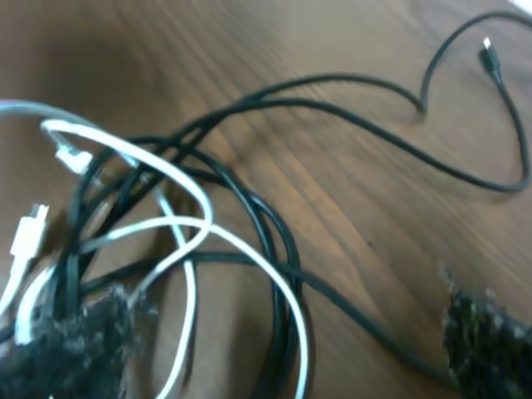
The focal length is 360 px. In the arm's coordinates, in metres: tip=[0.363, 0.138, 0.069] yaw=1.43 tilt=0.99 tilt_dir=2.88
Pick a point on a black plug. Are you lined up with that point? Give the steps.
Black plug: at (488, 54)
Going straight down, the gripper lands at: (247, 364)
Offset right in the image: about 0.188 m
Offset up in the image: about 0.238 m
Image right, in the arm's axes = (cos(yaw), sin(yaw)) = (cos(1.43), sin(1.43)) = (0.140, 0.990)
Image up, in the arm's axes = (-sin(yaw), cos(yaw)) = (-0.990, 0.140)
Move = offset right * image right + offset up * image up = 0.188 * (0.140, 0.990) + 0.238 * (-0.990, 0.140) = (-0.209, 0.219) m
New position = tip + move = (0.363, 0.138) + (-0.209, 0.219) = (0.154, 0.357) m
Distance to move = sqrt((-0.209)^2 + 0.219^2) = 0.303 m
Lined up (within 0.02 m)? 0.303 >= 0.02, so no
